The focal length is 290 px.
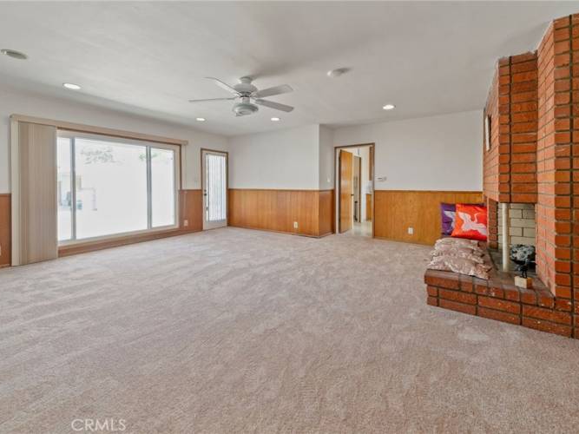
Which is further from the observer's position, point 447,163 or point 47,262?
point 447,163

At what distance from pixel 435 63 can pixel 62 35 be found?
11.7 ft

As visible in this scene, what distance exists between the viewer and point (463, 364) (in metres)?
1.78

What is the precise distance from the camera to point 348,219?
7217 mm

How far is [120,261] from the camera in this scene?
4.10 metres

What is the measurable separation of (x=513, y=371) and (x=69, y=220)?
575 centimetres

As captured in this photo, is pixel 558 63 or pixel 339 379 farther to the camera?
pixel 558 63

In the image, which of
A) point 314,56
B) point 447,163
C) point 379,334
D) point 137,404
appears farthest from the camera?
point 447,163

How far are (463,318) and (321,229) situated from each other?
394 centimetres

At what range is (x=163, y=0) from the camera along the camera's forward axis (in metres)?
2.00

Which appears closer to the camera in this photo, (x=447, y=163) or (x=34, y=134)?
(x=34, y=134)

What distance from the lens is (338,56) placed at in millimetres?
2907

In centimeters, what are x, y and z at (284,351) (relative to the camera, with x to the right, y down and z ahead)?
(-4, 88, 188)

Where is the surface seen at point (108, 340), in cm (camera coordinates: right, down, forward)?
(-128, 87, 198)

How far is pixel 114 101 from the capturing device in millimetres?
4279

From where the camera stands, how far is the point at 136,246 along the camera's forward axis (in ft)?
16.8

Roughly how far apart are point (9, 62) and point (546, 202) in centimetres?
519

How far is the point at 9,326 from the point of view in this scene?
214 centimetres

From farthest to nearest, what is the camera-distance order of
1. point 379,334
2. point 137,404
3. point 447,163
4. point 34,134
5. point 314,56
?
point 447,163 > point 34,134 > point 314,56 > point 379,334 > point 137,404

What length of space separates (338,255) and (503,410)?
3168 millimetres

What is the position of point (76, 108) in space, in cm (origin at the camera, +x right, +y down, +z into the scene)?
(-340, -173, 445)

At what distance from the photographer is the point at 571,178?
2.11 meters

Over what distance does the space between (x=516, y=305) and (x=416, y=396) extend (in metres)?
1.38
